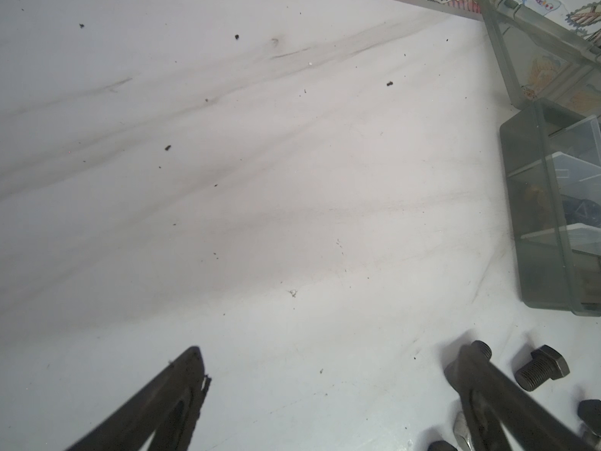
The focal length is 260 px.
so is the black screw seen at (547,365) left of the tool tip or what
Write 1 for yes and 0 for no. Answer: 0
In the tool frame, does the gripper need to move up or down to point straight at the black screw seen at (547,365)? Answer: down
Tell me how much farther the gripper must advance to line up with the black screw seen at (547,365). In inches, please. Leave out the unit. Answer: 3.1
